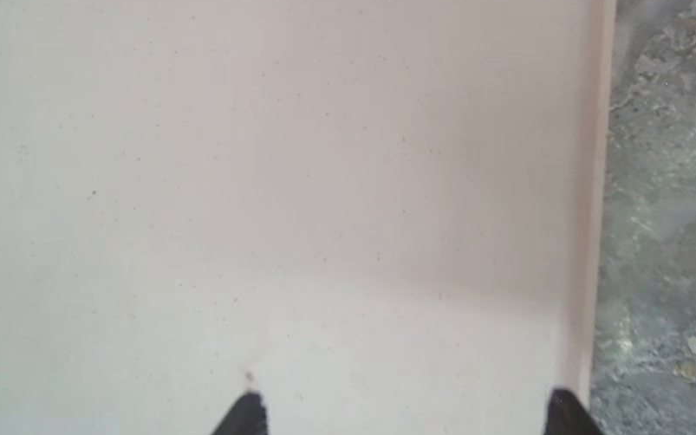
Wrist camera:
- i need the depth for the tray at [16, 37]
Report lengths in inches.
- 8.1 in
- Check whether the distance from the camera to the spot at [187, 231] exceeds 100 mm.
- yes
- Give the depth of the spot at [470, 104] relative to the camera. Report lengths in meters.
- 0.171 m
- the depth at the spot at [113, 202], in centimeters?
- 20.5 cm
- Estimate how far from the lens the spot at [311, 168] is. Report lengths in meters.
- 0.186 m
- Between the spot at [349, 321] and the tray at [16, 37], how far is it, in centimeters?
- 14.7 cm
